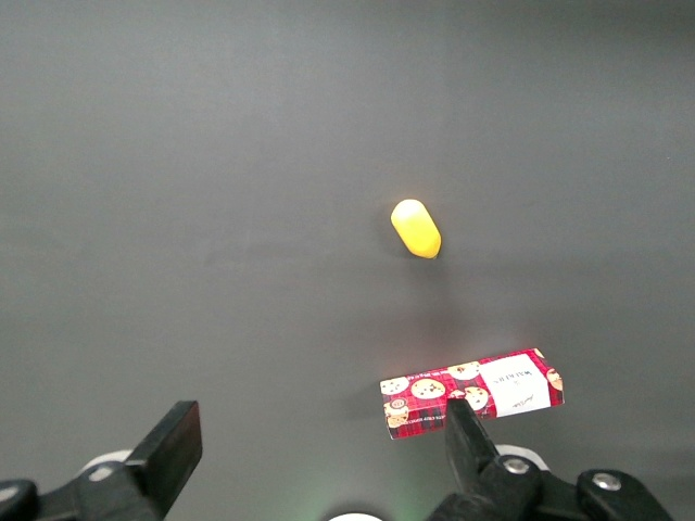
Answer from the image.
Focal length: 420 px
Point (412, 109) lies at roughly 0.543 m from the camera.
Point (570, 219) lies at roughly 0.578 m from the camera.
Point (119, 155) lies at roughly 0.556 m from the camera.
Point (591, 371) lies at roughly 0.629 m from the camera.
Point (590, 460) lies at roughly 0.681 m from the camera.
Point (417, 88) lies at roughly 0.537 m from the camera.
